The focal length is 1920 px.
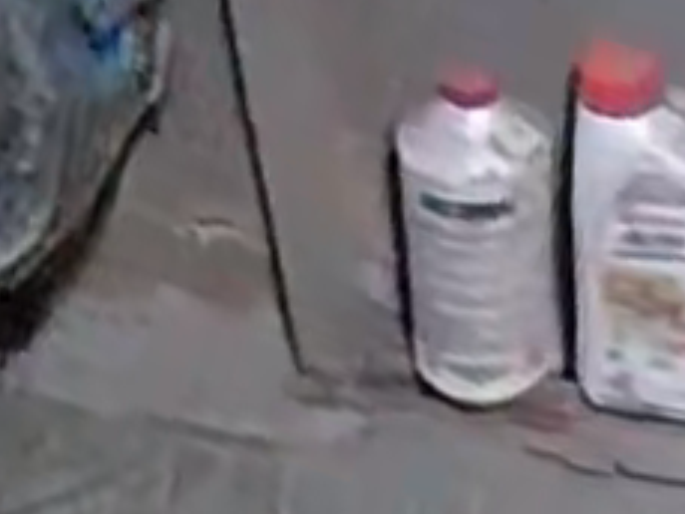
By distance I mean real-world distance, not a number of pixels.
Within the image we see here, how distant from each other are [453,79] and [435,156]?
0.145 feet

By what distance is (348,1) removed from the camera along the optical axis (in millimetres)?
1087

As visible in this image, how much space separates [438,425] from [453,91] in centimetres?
27.5

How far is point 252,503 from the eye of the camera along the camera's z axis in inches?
46.81

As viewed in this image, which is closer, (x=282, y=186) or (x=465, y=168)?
(x=465, y=168)

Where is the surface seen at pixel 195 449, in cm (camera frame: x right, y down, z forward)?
(-9.3, 12.3, 123.1)

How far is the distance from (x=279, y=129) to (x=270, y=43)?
0.07 meters

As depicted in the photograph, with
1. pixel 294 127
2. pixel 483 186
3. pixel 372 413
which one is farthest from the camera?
pixel 372 413

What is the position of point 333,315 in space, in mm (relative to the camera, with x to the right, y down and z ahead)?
(-6, 37, 1235)

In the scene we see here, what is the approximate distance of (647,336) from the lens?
1088 mm

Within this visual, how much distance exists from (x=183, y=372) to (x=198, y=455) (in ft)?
0.44

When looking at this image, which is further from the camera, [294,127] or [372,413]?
[372,413]

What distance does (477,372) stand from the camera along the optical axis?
1.11m

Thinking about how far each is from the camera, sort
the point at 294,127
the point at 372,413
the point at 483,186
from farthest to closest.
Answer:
1. the point at 372,413
2. the point at 294,127
3. the point at 483,186

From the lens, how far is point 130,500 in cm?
122.2

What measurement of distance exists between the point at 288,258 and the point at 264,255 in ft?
0.07

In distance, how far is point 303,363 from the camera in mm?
1274

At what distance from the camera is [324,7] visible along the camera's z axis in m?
1.09

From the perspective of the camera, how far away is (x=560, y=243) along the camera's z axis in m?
1.08

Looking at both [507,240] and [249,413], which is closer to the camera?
[507,240]

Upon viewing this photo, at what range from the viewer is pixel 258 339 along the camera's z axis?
4.240 feet

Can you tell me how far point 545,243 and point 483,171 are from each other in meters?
0.06

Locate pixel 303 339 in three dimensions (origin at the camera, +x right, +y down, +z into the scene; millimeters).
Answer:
(-25, 54, 1259)
